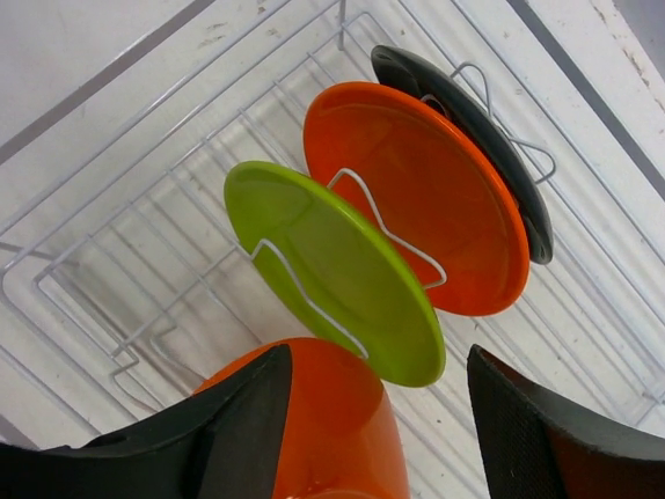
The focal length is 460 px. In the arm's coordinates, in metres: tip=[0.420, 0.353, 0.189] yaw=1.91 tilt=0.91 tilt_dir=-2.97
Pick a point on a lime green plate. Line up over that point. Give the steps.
Lime green plate: at (345, 265)
Going straight down, the gripper lands at: (340, 321)
Offset right in the picture ≈ -0.002 m
Offset up in the picture ≈ 0.028 m
Picture right, in the arm's axes = (cos(yaw), sin(yaw)) = (cos(1.91), sin(1.91)) = (-0.333, 0.943)
Picture up, in the arm's axes = (-sin(yaw), cos(yaw)) = (-0.943, -0.333)
Move = offset right · picture right + offset up · picture up = -0.002 · (-0.333, 0.943) + 0.028 · (-0.943, -0.333) = (-0.026, -0.011) m
Goal = tip + move = (0.420, 0.353) + (-0.026, -0.011) = (0.394, 0.342) m
Length of the move = √((-0.026)² + (-0.011)²) = 0.028 m
Lined up before moving (within 0.02 m)? 0.028 ≥ 0.02, so no
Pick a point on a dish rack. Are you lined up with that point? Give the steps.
Dish rack: at (132, 294)
Going straight down, the gripper lands at: (340, 321)
Offset right in the picture ≈ -0.127 m
Offset up in the picture ≈ 0.014 m
Picture right, in the arm's axes = (cos(yaw), sin(yaw)) = (cos(1.91), sin(1.91)) = (-0.333, 0.943)
Picture up, in the arm's axes = (-sin(yaw), cos(yaw)) = (-0.943, -0.333)
Move = offset right · picture right + offset up · picture up = -0.127 · (-0.333, 0.943) + 0.014 · (-0.943, -0.333) = (0.029, -0.124) m
Goal = tip + move = (0.420, 0.353) + (0.029, -0.124) = (0.449, 0.229) m
Length of the move = √(0.029² + (-0.124)²) = 0.127 m
Lined up (within 0.02 m)? 0.127 ≥ 0.02, so no
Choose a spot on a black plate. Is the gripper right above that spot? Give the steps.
Black plate: at (400, 70)
Going straight down, the gripper lands at: (340, 321)
Offset right in the picture ≈ 0.023 m
Offset up in the picture ≈ 0.118 m
Picture right, in the arm's axes = (cos(yaw), sin(yaw)) = (cos(1.91), sin(1.91)) = (-0.333, 0.943)
Picture up, in the arm's axes = (-sin(yaw), cos(yaw)) = (-0.943, -0.333)
Move = offset right · picture right + offset up · picture up = 0.023 · (-0.333, 0.943) + 0.118 · (-0.943, -0.333) = (-0.119, -0.018) m
Goal = tip + move = (0.420, 0.353) + (-0.119, -0.018) = (0.301, 0.335) m
Length of the move = √((-0.119)² + (-0.018)²) = 0.120 m
Lined up (within 0.02 m)? 0.120 ≥ 0.02, so no
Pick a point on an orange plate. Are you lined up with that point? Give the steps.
Orange plate: at (441, 197)
Going straight down, the gripper lands at: (340, 321)
Offset right in the picture ≈ 0.048 m
Offset up in the picture ≈ 0.063 m
Picture right, in the arm's axes = (cos(yaw), sin(yaw)) = (cos(1.91), sin(1.91)) = (-0.333, 0.943)
Picture up, in the arm's axes = (-sin(yaw), cos(yaw)) = (-0.943, -0.333)
Move = offset right · picture right + offset up · picture up = 0.048 · (-0.333, 0.943) + 0.063 · (-0.943, -0.333) = (-0.075, 0.024) m
Goal = tip + move = (0.420, 0.353) + (-0.075, 0.024) = (0.345, 0.377) m
Length of the move = √((-0.075)² + 0.024²) = 0.079 m
Lined up (within 0.02 m)? 0.079 ≥ 0.02, so no
